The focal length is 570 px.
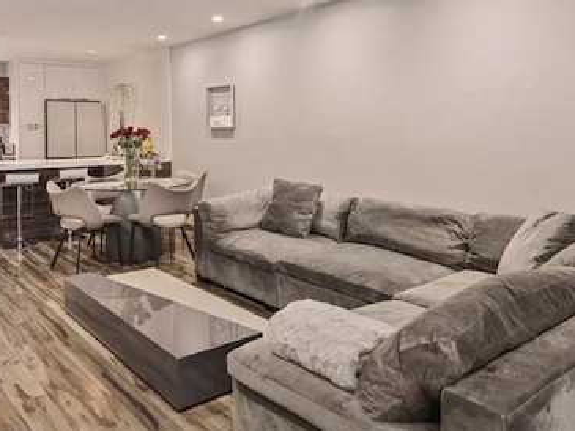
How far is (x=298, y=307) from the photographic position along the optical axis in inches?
91.8

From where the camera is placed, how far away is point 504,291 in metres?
1.86

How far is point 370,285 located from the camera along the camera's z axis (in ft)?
12.0

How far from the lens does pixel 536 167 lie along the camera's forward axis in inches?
158

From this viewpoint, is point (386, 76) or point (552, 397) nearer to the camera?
point (552, 397)

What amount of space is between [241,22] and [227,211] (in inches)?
94.2

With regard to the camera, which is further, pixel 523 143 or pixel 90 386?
pixel 523 143

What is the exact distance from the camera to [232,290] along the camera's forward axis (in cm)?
479

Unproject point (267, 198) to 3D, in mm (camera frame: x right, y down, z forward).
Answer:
(-203, -157, 5378)

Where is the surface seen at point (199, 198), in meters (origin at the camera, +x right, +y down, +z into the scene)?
(-0.96, -0.18, 6.03)

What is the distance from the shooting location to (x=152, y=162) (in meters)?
7.21

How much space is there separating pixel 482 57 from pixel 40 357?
3.65 m

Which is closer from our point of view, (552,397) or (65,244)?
(552,397)

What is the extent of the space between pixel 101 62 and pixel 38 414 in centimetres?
807

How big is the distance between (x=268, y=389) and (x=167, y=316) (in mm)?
1465

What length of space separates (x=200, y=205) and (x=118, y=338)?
1.87 meters

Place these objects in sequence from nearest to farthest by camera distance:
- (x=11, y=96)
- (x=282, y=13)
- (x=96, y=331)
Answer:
(x=96, y=331) → (x=282, y=13) → (x=11, y=96)

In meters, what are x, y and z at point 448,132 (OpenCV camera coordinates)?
(1.22, -0.63, 4.48)

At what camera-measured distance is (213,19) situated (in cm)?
600

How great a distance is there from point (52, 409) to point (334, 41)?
13.1 ft

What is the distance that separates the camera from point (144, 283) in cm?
486

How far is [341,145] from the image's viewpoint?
536cm

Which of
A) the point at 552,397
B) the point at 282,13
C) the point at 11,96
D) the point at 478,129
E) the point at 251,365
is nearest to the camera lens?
the point at 552,397
